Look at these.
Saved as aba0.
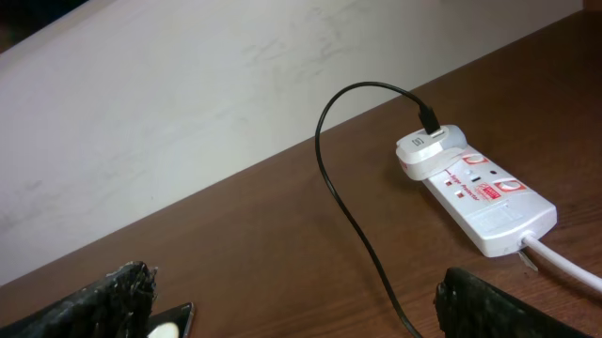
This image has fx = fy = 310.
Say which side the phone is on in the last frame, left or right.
Left

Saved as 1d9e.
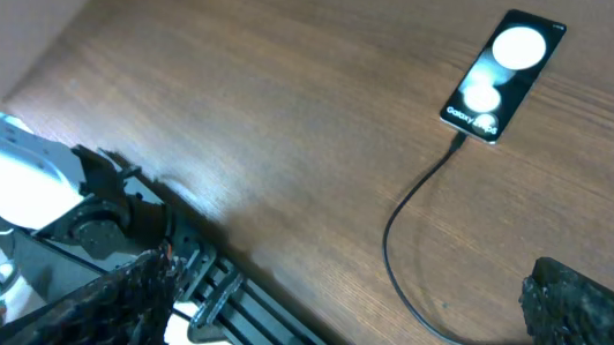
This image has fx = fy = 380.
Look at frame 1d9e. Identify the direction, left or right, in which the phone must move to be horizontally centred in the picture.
Left

